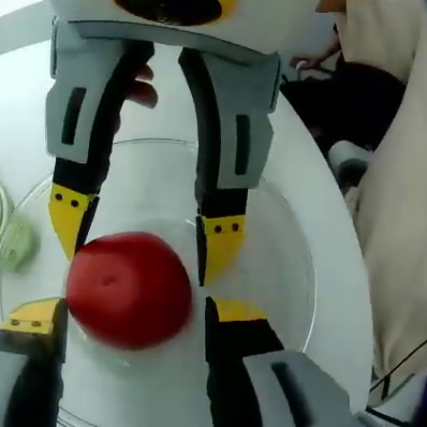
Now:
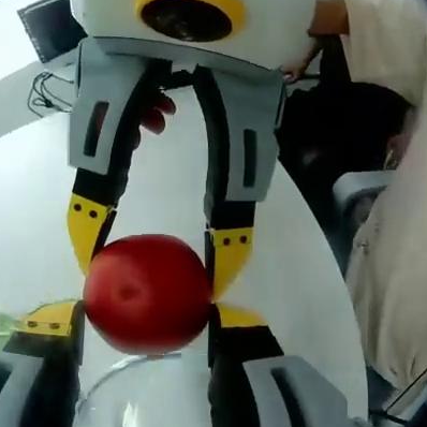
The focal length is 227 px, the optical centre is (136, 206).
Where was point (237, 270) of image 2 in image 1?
moved
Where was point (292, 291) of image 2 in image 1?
[287, 175]
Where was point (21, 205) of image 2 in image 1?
[28, 85]
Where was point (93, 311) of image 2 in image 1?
on the gripper
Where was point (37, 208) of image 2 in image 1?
[43, 86]
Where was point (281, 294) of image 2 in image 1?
[276, 173]
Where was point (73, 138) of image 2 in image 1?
moved
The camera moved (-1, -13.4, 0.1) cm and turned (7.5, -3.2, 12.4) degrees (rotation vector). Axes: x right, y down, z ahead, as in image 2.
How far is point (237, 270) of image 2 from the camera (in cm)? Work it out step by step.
In image 1: it moved, so can't triangulate
Depth ≈ 11.5 cm
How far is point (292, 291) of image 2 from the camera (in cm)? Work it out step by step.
In image 1: (287, 175)
Lens distortion: too large to triangulate
Depth ≈ 19.2 cm
